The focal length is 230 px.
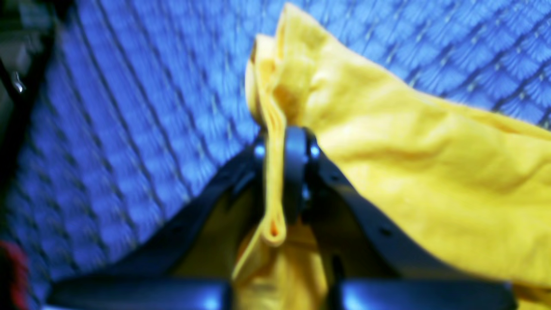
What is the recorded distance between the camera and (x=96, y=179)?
203 mm

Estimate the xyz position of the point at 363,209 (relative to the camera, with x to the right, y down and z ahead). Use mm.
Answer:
(25, 16, 71)

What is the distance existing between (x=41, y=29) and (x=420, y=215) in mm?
392

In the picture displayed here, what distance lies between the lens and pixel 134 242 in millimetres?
185

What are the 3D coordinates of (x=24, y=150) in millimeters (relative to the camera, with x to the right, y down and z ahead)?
(-248, -7, 222)

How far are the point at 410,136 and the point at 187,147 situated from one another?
16.7cm

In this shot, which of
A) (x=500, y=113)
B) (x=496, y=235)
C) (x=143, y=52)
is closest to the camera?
(x=496, y=235)

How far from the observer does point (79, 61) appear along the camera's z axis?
0.233 m

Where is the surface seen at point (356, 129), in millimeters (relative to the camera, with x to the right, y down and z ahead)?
(51, -19, 156)

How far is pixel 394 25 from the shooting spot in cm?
19.2

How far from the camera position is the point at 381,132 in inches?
6.02

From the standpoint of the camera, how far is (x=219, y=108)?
198mm

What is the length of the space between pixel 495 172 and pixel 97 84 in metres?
0.329

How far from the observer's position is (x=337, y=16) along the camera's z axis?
0.202 meters

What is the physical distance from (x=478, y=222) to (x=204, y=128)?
20.3 centimetres

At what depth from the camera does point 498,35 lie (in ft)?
0.577

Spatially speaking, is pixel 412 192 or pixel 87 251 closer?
pixel 412 192

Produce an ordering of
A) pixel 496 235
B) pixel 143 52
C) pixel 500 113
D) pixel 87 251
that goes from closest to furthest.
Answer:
pixel 496 235 → pixel 500 113 → pixel 87 251 → pixel 143 52

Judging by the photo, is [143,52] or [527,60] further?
[143,52]

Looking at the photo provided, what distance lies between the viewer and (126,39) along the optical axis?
23.0 cm

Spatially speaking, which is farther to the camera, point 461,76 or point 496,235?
point 461,76

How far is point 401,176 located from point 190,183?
156mm

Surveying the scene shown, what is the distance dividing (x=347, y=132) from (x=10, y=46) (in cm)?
33.2
